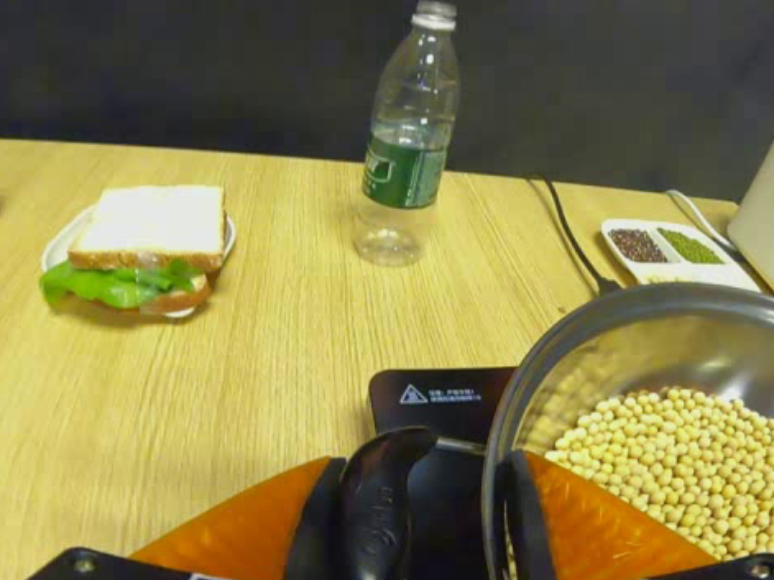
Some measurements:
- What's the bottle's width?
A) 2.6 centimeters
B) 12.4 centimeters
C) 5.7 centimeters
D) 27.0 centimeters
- C) 5.7 centimeters
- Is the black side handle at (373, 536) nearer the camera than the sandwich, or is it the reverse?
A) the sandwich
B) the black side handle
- B) the black side handle
